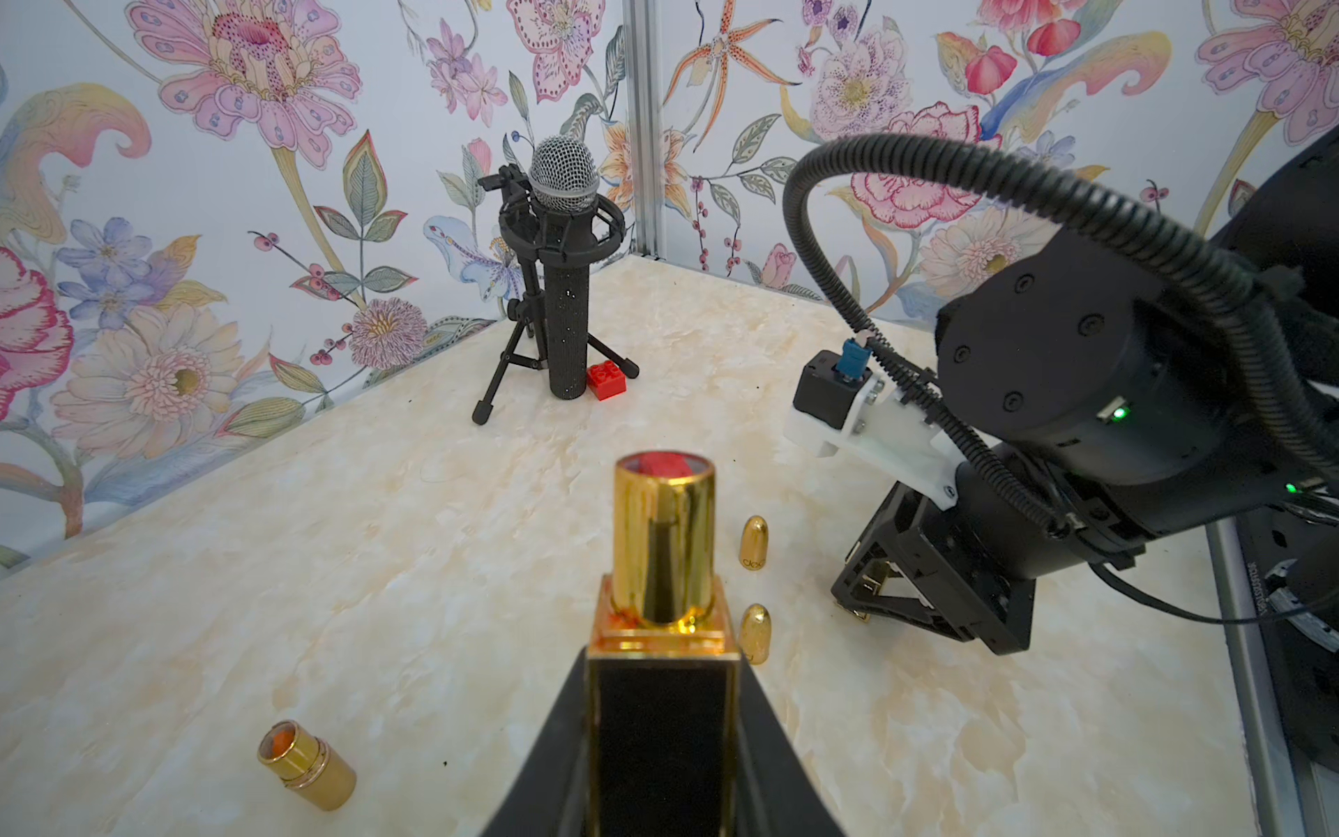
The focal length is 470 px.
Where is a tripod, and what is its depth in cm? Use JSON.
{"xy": [523, 309], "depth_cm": 46.7}
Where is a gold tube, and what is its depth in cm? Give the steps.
Pixel: (662, 483)
Opposite edges: (614, 539), (712, 542)
Span in pixels = sqrt((712 - 614)**2 + (542 - 539)**2) = 98 px
Real span ~ 1.6 cm
Depth = focal length * real span / span in pixels = 470 * 1.6 / 98 = 7.7 cm
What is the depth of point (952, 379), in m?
0.158
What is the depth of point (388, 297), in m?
0.547
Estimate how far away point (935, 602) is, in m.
0.218
